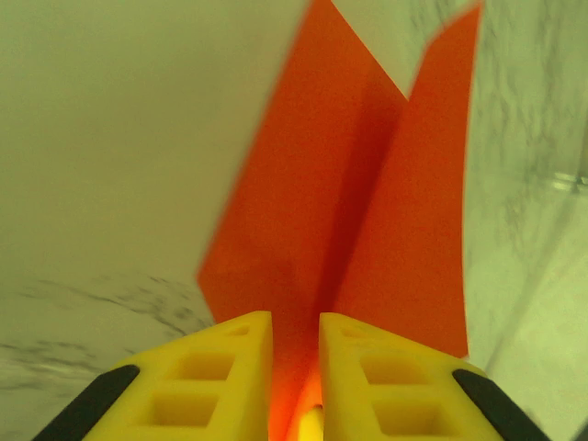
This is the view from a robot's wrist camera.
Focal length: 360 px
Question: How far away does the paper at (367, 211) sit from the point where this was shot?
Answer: I'd say 0.169 m.

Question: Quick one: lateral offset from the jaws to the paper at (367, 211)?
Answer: Just about 0.033 m to the right.

